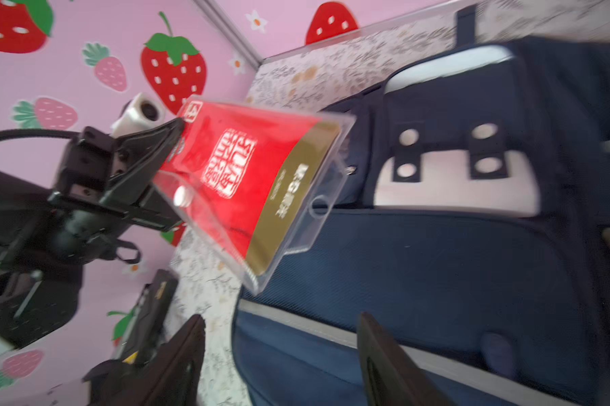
To land the fingertips on the packet located at (251, 183), translate the gripper 1.3 centimeters left, 4.1 centimeters up and 4.8 centimeters forward.
